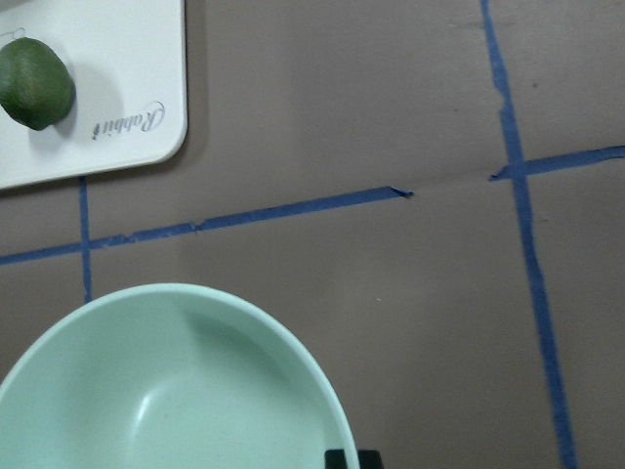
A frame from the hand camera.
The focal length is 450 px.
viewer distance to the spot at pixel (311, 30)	38.5 cm.
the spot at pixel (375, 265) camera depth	34.7 cm.
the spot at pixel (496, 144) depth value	32.5 cm.
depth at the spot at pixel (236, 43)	40.9 cm.
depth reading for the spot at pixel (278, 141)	38.6 cm.
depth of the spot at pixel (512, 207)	31.8 cm.
